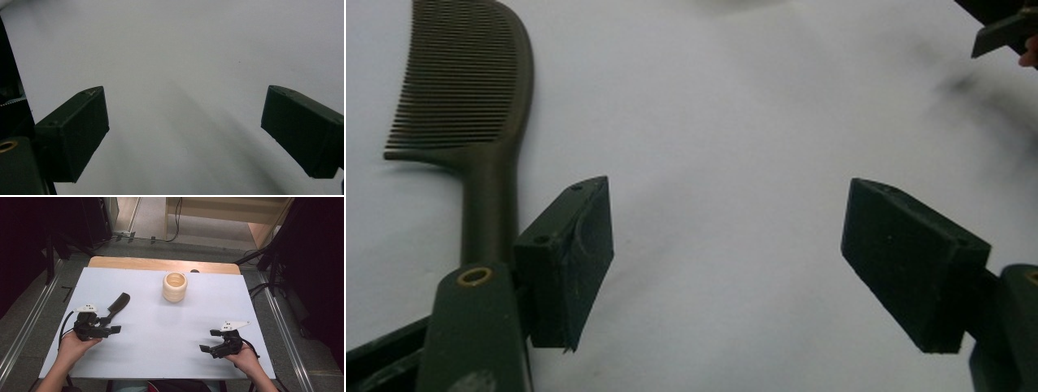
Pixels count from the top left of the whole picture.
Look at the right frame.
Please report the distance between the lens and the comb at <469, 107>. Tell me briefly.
Around 15.4 cm.
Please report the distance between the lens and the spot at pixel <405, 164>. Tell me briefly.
Around 13.8 cm.
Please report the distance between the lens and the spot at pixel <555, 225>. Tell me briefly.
Around 7.3 cm.
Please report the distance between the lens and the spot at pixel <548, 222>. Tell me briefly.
Around 7.4 cm.
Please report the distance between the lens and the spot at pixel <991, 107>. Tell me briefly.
Around 36.4 cm.
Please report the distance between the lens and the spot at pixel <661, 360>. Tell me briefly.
Around 13.8 cm.
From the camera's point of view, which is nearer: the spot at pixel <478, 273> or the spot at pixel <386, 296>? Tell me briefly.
The spot at pixel <478, 273>, I think.
